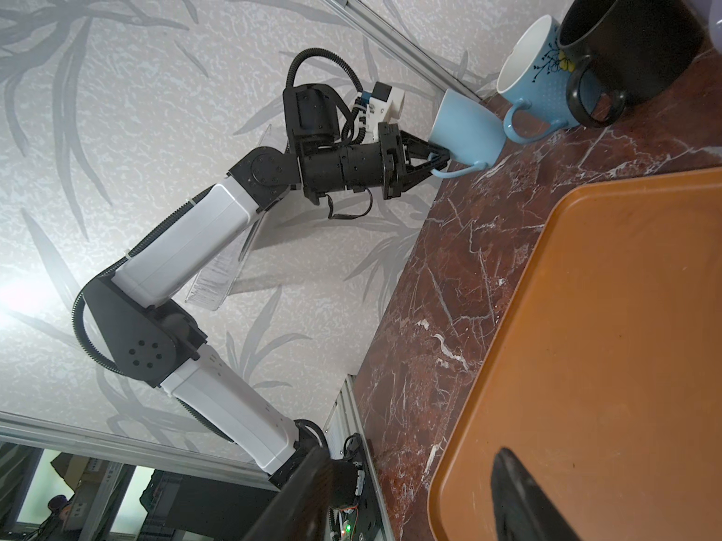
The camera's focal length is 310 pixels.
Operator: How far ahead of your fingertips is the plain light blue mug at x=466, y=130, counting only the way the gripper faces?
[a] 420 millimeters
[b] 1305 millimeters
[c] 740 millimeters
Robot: a
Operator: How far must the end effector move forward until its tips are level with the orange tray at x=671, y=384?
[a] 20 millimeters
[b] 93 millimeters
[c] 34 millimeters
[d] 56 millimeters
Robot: b
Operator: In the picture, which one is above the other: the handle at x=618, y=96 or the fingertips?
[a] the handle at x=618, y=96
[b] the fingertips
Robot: a
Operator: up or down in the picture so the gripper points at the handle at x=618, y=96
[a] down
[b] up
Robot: b
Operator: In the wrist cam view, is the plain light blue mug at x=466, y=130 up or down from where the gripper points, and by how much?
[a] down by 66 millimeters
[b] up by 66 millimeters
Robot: b
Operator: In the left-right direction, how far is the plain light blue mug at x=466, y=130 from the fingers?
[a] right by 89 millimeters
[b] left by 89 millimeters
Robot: a
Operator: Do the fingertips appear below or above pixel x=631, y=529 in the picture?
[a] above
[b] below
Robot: a
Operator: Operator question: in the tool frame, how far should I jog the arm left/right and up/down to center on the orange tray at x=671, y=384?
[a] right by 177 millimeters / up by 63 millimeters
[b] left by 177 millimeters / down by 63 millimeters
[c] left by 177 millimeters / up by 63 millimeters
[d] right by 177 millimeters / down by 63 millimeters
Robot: d
